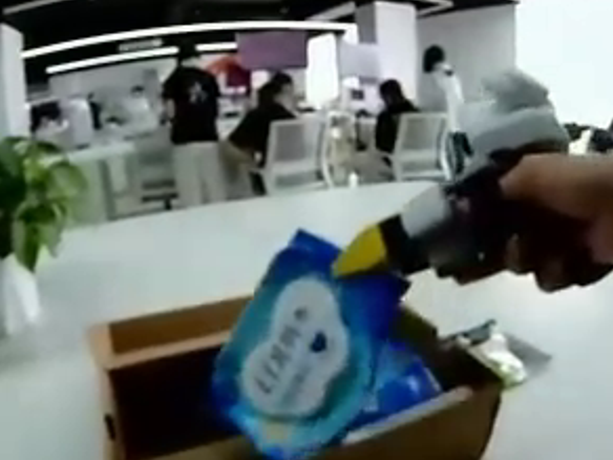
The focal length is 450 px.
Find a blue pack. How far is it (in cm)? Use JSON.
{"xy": [294, 372], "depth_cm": 31.5}
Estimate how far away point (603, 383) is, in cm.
42.0
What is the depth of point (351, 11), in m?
6.378
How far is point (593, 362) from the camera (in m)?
0.460
